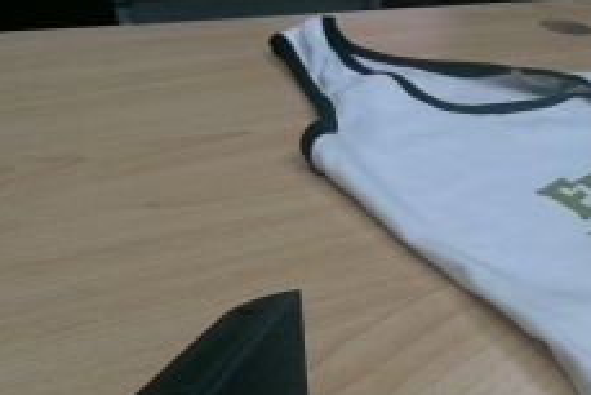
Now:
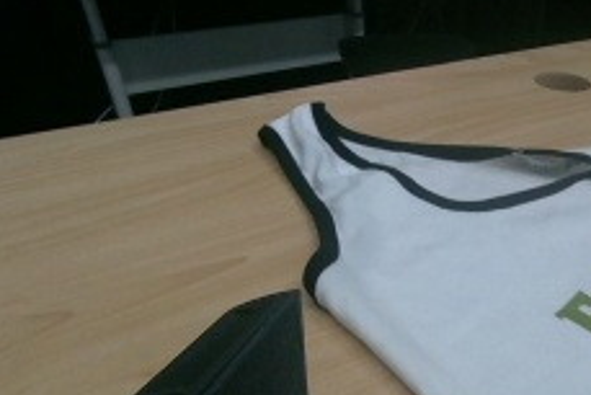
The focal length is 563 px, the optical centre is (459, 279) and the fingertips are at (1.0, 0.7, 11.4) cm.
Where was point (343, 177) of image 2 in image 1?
[347, 77]
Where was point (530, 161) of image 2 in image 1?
[528, 80]
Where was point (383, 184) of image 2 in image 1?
[385, 85]
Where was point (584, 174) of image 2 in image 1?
[578, 93]
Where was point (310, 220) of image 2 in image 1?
[313, 109]
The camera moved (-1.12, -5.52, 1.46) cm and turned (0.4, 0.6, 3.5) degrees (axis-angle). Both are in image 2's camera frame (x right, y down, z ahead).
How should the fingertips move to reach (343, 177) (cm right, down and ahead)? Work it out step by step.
Match in image 1: (347, 77)
Lens distortion: small
Corrected for the turn = (347, 77) rotated by (-0.4, -0.6, -3.5) degrees = (329, 88)
Parallax in y = 88 - 177 = -89 px
Pixels from centre = 88 - 279 = -191 px
Depth = (focal length · move down - pixels from centre · move ahead) / parallax = (563 · (-5.52) - (-191) · 1.46) / (-89) = (-3107.76 - (-278.86)) / (-89) = -2828.9 / (-89) = 31.8 cm
Right of the camera = (x - centre x) · depth / focal length = (343 - 459) · 31.8 / 563 = -6.6 cm
Down from the camera = (y - centre y) · depth / focal length = (177 - 279) · 31.8 / 563 = -5.8 cm
Offset = (right, down, depth) - fingertips = (-6.6, -5.8, 31.8) - (1.0, 0.7, 11.4) = (-7.6, -6.5, 20.4) cm
If I closed now, would that point be between the fingertips? no
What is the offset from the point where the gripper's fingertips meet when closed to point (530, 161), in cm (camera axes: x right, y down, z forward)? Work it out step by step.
Match in image 1: (528, 80)
Lens distortion: small
Corrected for the turn = (528, 80) rotated by (-0.4, -0.6, -3.5) degrees = (510, 81)
Parallax in y = 81 - 161 = -80 px
Pixels from centre = 81 - 279 = -198 px
Depth = (focal length · move down - pixels from centre · move ahead) / parallax = (563 · (-5.52) - (-198) · 1.46) / (-80) = (-3107.76 - (-289.08)) / (-80) = -2818.68 / (-80) = 35.2 cm
Right of the camera = (x - centre x) · depth / focal length = (530 - 459) · 35.2 / 563 = 4.4 cm
Down from the camera = (y - centre y) · depth / focal length = (161 - 279) · 35.2 / 563 = -7.4 cm
Offset = (right, down, depth) - fingertips = (4.4, -7.4, 35.2) - (1.0, 0.7, 11.4) = (3.4, -8.1, 23.8) cm
If I closed now, would that point be between the fingertips? no
